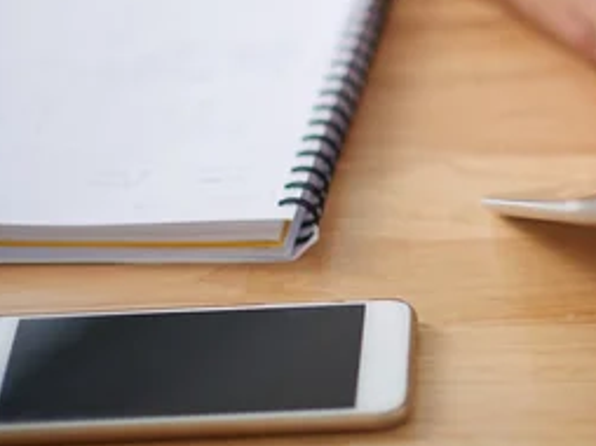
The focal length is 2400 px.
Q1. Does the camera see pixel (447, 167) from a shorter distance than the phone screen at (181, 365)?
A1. No

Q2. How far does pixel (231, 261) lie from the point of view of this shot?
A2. 78.6 cm

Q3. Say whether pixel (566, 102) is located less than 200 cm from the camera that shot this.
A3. Yes

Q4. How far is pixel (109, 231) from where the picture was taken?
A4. 78.4 cm

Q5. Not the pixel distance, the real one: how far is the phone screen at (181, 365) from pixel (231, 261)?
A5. 6.5 cm

